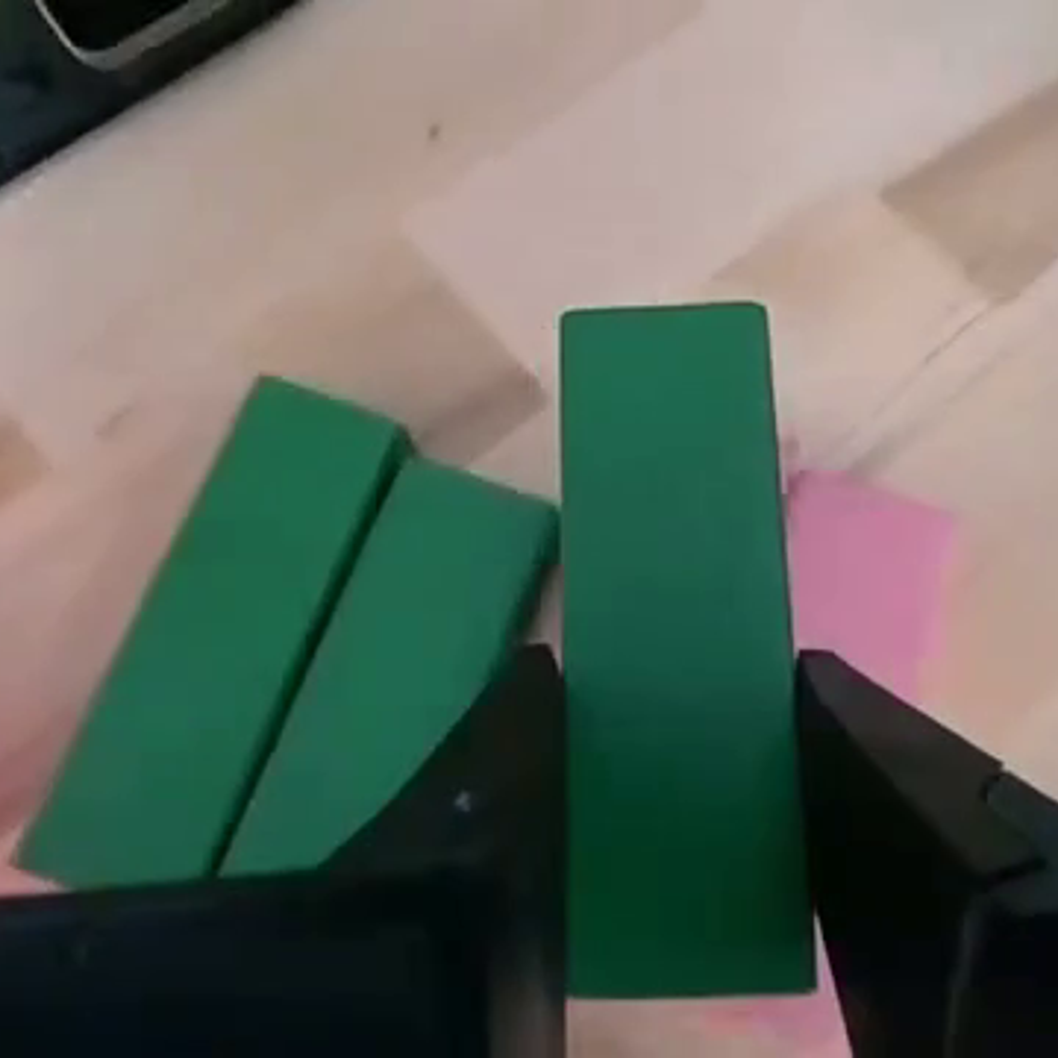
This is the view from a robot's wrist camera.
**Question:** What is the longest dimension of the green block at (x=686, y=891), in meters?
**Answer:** I'd say 0.071 meters.

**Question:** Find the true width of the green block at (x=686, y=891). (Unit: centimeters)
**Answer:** Roughly 2.2 centimeters.

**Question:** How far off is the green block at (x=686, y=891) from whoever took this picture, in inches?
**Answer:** 3.5 inches.

